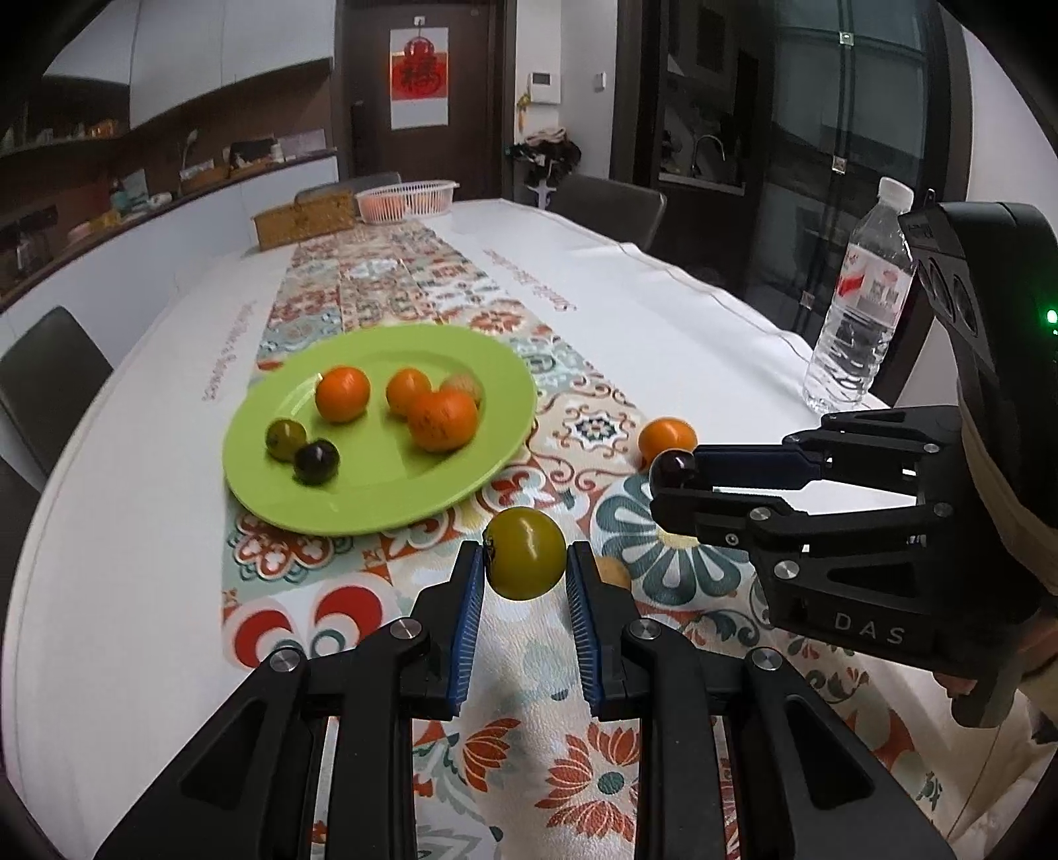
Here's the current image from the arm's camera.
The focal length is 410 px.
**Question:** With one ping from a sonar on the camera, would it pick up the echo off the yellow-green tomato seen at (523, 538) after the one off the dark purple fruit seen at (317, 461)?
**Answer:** no

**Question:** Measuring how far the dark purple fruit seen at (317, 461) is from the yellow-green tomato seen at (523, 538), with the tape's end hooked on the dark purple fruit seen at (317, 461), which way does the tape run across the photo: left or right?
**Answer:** right

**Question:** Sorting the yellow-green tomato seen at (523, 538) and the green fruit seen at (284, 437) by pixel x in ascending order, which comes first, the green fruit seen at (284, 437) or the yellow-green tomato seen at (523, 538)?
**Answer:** the green fruit

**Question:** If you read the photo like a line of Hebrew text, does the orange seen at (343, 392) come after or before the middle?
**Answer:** after

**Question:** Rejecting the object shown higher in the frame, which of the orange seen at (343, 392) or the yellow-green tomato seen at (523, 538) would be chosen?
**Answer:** the yellow-green tomato

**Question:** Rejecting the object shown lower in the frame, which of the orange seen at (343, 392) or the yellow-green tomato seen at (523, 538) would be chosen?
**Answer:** the orange

